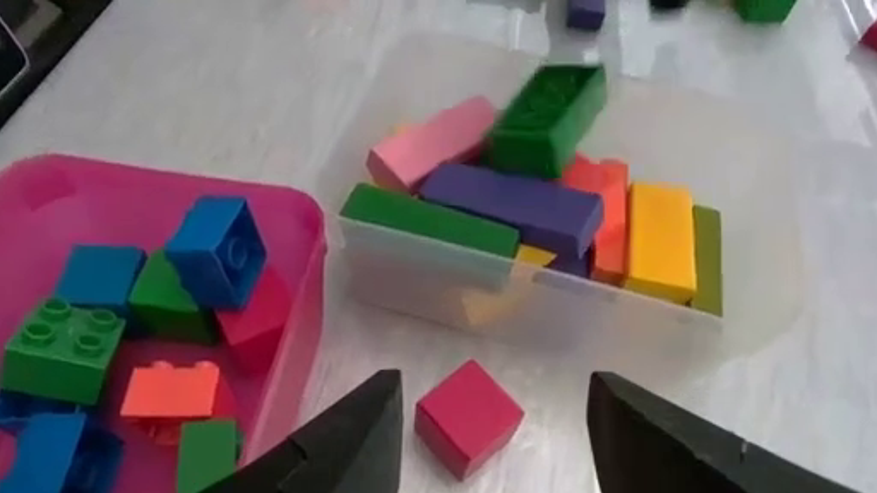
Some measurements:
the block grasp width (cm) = 3.8
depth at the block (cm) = 21.1
